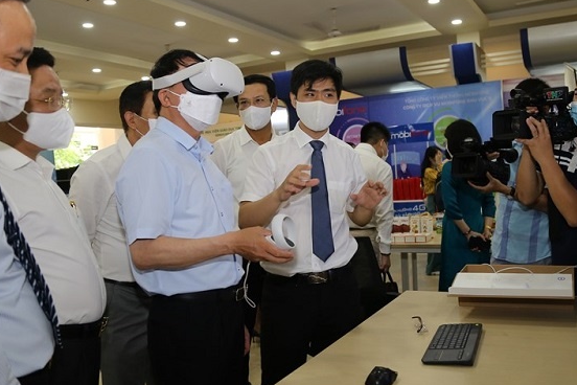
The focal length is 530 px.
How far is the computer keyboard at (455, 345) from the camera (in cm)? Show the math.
Edge pixels: (422, 362), (482, 325)
Actual size ≈ 20.5 cm
Apparent size = √((482 - 422)² + (362 - 325)²) = 70 px
Depth = focal length · actual size / apparent size = 530 · 20.5 / 70 = 155.2 cm
